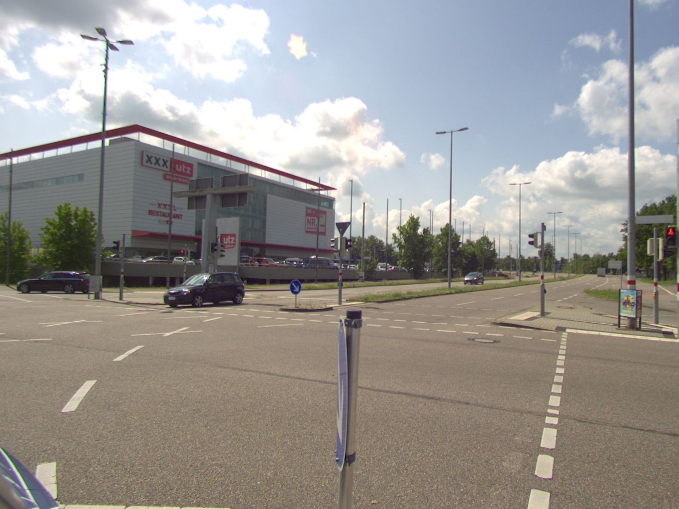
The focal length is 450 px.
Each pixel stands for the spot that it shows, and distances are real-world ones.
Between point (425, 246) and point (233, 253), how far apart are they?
39.4m

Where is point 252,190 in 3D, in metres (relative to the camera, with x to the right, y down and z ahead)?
(-4.47, -3.27, 23.55)

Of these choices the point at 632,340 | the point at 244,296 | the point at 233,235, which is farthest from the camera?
the point at 233,235

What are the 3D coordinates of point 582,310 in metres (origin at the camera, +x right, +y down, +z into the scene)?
(10.85, 2.43, 19.21)

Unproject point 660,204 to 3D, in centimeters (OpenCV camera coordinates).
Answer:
(5710, -873, 7568)

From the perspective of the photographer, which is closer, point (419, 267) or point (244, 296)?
point (244, 296)

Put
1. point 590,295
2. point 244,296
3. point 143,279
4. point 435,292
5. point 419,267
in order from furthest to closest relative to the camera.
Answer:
1. point 419,267
2. point 143,279
3. point 590,295
4. point 435,292
5. point 244,296

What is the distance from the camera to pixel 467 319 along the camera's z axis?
15.3 meters

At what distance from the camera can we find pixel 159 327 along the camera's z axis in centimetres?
1201

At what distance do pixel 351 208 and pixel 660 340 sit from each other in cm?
5500

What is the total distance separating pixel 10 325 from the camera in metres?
12.2

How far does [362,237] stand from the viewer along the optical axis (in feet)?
183

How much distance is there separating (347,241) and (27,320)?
12.3m

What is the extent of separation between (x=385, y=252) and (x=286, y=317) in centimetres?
4726

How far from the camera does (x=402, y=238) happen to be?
71.6 metres

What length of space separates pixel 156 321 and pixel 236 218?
27.5 metres

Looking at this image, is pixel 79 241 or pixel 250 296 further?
pixel 79 241

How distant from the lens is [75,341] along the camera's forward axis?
31.1 ft

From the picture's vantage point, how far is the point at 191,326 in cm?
1236

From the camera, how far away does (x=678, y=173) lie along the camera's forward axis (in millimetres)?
12266

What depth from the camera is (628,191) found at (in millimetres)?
14044

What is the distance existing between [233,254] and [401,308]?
24.3 metres

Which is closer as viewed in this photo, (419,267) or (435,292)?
(435,292)
